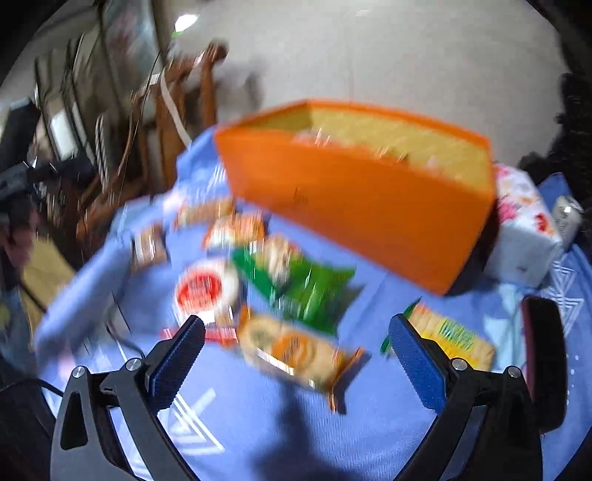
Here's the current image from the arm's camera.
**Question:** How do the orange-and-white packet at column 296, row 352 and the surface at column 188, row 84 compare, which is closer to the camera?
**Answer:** The orange-and-white packet at column 296, row 352

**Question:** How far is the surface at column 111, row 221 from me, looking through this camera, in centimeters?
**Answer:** 72.2 centimeters

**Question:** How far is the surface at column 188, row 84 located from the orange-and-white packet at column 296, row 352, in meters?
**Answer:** 0.923 meters

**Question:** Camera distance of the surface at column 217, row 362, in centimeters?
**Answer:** 17.3 centimeters

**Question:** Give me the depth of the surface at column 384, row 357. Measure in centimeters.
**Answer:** 16.1 centimeters

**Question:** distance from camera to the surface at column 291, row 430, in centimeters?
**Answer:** 12.9 centimeters

